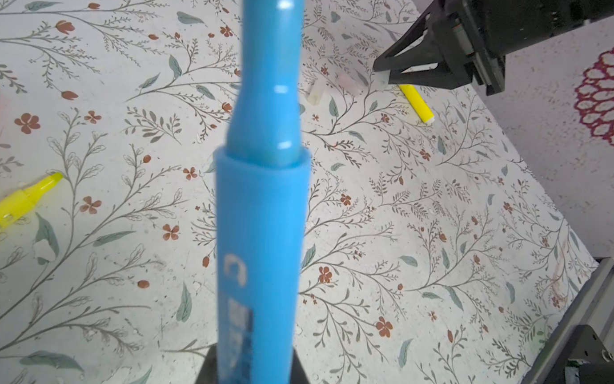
* **camera range to point <56, 35>:** 235 mm
* **point <559, 122> z distance from camera:** 619 mm
* **farther from viewpoint point <356, 173> vs point <164, 319>:** point <356, 173>
* **farther item, point <122, 9> vs point <99, 304>:** point <122, 9>
* **point <357, 187> depth:** 363 mm
